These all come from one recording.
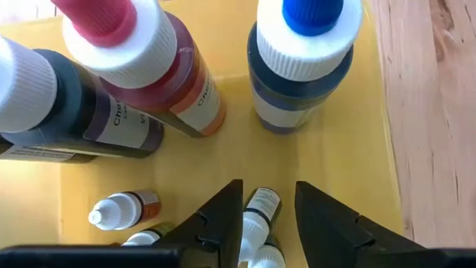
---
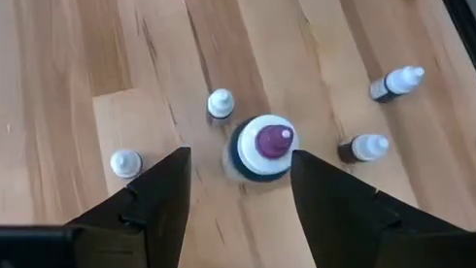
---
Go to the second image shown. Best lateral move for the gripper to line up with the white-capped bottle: right.
